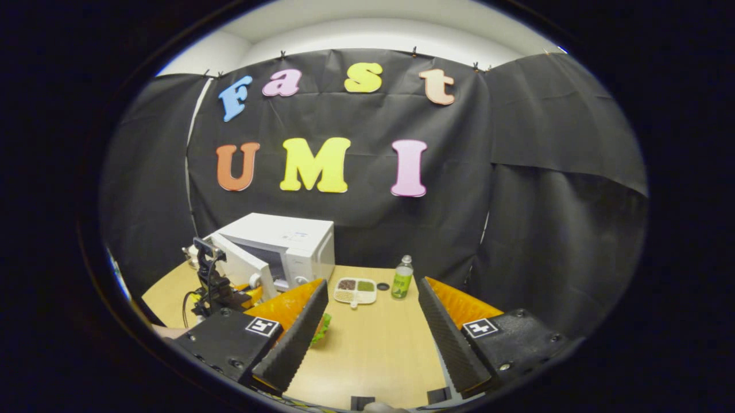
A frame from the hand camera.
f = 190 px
Q: Please report the distance between the lens and the surface at (x=287, y=295). In cm, please.
A: It's roughly 10.9 cm from the lens.
Q: depth from camera for the surface at (x=326, y=142)
In cm, please.
A: Roughly 87.2 cm.
Q: Taking 30 cm as the threshold, is the surface at (x=407, y=264) beyond it from the camera?
A: Yes
Q: Has the surface at (x=263, y=148) got more than 200 cm of space between it and the camera?
A: No
Q: What is the distance between the camera and the surface at (x=322, y=168)? In cm, please.
A: That's 90.2 cm.
Q: camera to the surface at (x=437, y=228) distance pls
In cm, please.
A: Roughly 90.6 cm.
Q: How far is the surface at (x=407, y=264) to the surface at (x=322, y=168)? In cm, please.
A: Roughly 65.9 cm.
Q: Guess how far the surface at (x=468, y=155) is from the lens. In cm, please.
A: 81.0 cm, roughly.
